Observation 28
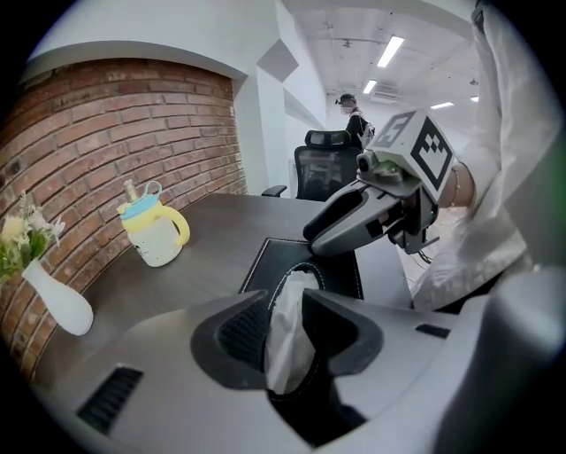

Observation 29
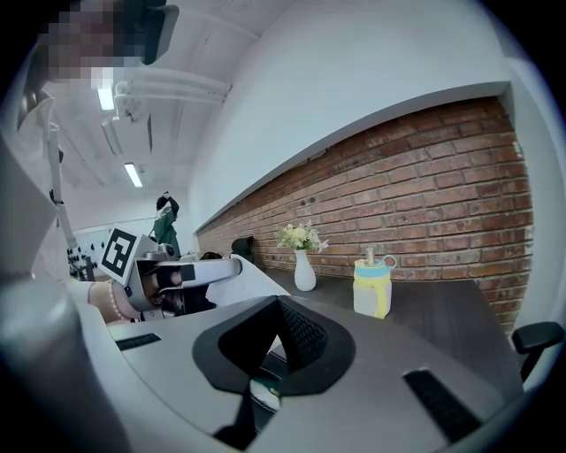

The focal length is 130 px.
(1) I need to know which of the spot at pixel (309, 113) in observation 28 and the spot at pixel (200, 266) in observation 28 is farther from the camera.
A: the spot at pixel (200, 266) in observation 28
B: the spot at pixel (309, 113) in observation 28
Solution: B
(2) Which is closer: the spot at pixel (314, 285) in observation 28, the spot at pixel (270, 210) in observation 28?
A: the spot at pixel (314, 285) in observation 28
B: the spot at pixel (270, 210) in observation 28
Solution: A
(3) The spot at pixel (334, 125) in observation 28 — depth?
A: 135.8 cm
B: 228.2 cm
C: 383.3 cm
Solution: C
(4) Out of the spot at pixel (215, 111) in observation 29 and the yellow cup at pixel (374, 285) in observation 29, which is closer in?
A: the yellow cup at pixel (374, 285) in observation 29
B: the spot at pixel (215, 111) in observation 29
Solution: A
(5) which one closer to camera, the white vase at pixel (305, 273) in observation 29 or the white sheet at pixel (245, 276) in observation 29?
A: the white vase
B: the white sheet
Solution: B
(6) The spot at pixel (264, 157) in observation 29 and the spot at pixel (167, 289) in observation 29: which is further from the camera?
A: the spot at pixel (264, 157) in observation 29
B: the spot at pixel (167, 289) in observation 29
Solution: A
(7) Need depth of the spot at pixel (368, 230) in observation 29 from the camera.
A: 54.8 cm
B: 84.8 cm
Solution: A
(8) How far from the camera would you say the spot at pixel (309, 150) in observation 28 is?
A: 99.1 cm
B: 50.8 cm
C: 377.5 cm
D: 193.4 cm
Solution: A
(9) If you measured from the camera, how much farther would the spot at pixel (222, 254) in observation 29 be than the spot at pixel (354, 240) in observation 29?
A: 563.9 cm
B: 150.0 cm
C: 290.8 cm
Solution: B
